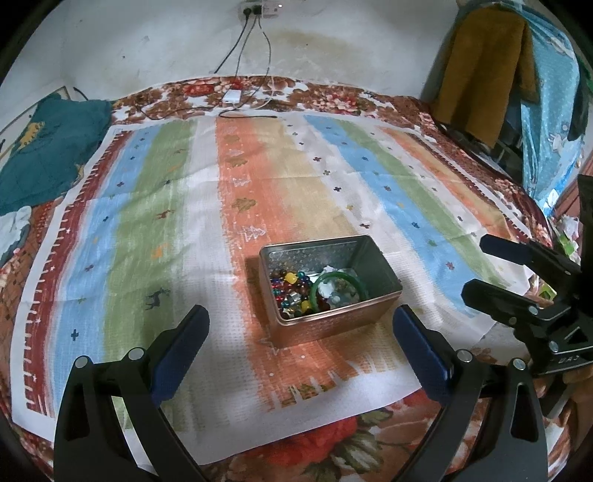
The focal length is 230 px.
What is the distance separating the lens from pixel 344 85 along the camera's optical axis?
99.6cm

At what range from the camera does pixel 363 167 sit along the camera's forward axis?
53.6cm

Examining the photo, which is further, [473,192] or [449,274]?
[473,192]

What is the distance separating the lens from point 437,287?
1.059ft

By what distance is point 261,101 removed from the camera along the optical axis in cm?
77.2

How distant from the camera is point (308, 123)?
69.7 cm

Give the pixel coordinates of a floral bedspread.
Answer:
(333,444)

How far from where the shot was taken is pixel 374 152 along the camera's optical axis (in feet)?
2.077

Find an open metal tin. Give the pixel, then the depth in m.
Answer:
(374, 259), 0.275 m

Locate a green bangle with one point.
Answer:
(336, 274)

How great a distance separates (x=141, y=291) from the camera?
9.29 inches

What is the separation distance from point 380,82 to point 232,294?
54.41 inches

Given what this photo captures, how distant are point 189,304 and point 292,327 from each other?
0.131m

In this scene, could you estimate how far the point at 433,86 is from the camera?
1070 mm

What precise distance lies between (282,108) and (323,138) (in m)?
0.282

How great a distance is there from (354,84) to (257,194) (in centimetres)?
107.6

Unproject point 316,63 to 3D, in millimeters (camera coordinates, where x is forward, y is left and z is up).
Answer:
(880, -82, 917)

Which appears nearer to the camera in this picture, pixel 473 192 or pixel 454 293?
pixel 454 293

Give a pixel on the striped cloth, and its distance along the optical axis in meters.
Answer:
[166, 230], 0.311 meters

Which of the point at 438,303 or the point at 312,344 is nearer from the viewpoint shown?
the point at 312,344

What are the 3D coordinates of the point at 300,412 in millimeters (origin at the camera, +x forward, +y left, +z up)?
(155, 0, -141)

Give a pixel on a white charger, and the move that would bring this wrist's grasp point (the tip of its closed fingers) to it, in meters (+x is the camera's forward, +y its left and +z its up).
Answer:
(231, 96), offset (0.631, 0.282, 0.645)
